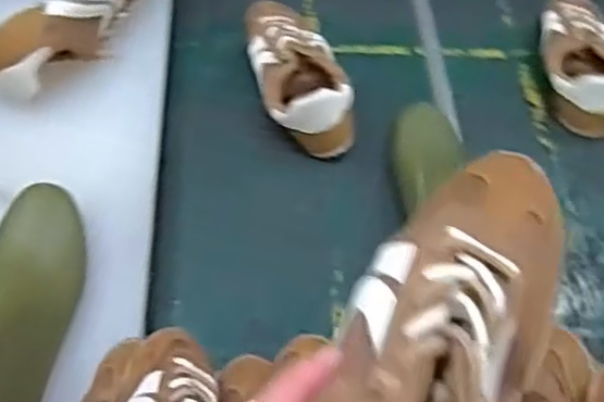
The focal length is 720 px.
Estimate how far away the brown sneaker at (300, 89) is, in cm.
80.8
